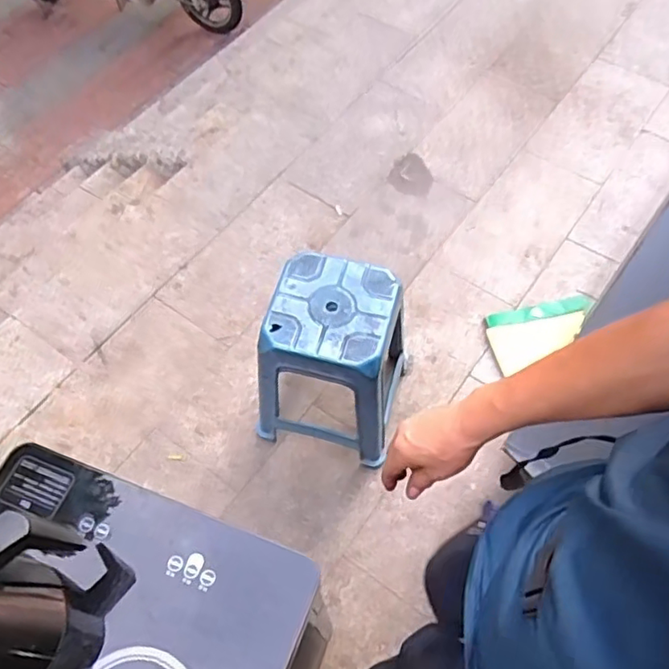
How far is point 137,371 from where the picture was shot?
170.6 centimetres

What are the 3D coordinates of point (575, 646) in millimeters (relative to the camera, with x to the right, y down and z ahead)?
(150, 194, 360)

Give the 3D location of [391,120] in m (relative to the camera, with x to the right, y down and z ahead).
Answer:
(0.211, -0.796, 2.245)

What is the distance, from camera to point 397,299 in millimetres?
1250

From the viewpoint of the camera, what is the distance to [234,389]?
1.67 meters

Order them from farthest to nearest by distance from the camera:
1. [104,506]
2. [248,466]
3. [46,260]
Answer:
1. [46,260]
2. [248,466]
3. [104,506]

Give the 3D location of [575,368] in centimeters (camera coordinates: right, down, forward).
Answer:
(21.4, 3.1, 52.6)

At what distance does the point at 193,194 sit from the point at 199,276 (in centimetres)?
34.6

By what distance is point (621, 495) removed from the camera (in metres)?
0.39

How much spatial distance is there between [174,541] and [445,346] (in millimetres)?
1191

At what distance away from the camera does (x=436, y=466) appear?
635 millimetres

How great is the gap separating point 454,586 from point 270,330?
1.999ft

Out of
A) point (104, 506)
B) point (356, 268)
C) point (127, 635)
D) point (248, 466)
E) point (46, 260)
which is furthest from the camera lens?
point (46, 260)

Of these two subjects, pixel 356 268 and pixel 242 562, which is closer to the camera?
pixel 242 562

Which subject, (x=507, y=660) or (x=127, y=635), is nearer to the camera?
(x=507, y=660)

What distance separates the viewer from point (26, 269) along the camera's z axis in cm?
216.6

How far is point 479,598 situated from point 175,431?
3.803 feet

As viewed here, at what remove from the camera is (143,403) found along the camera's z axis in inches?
64.66

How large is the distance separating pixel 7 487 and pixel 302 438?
929 millimetres

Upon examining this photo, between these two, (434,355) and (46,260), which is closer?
(434,355)

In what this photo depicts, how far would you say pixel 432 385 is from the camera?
5.424 ft

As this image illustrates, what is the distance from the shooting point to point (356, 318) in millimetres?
1236

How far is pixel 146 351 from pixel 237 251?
437mm
